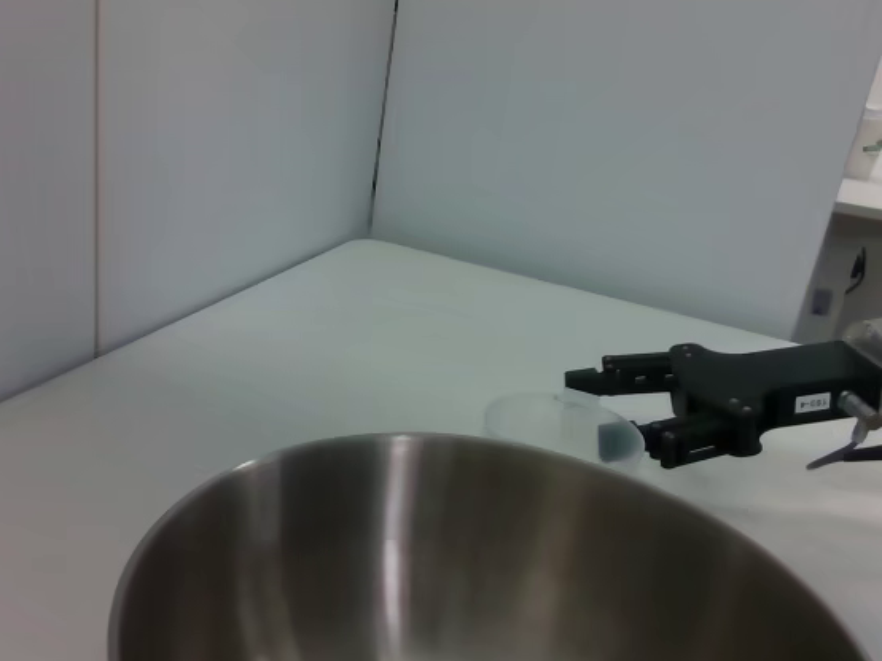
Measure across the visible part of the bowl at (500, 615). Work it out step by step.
Actual size ≈ 21.6 cm
Opposite edges: (118, 589), (807, 589)
Apparent size = 807 - 118 = 689 px
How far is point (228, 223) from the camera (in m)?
0.728
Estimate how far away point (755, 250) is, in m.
0.806
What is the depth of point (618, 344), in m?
0.753
